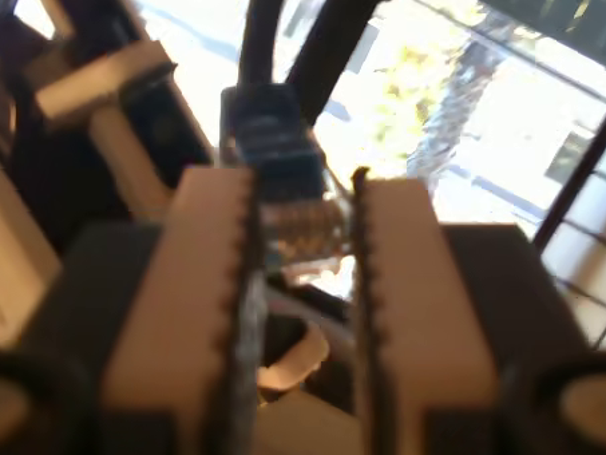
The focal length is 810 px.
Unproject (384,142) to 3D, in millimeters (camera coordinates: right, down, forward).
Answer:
(271, -282, 2685)

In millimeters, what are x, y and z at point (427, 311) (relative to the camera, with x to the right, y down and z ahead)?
(13, 9, 85)

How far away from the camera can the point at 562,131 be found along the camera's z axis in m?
2.472

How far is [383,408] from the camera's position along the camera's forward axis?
0.247 ft

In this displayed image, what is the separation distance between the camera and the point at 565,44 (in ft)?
7.957

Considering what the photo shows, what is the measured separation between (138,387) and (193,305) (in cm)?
1.4

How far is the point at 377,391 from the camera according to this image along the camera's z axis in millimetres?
76

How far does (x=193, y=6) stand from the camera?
2.624 meters

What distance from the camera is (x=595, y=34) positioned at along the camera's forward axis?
236.7 cm

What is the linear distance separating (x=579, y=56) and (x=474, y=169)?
0.476 metres

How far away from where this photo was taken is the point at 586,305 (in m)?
2.325

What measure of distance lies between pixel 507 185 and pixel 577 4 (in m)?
0.585

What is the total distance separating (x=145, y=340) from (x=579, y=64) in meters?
2.533

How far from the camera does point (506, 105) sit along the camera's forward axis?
2539 millimetres

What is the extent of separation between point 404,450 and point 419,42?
260.9cm

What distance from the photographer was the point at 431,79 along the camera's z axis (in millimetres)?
2603

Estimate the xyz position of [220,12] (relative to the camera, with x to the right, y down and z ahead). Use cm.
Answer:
(-26.8, -69.3, 261.4)
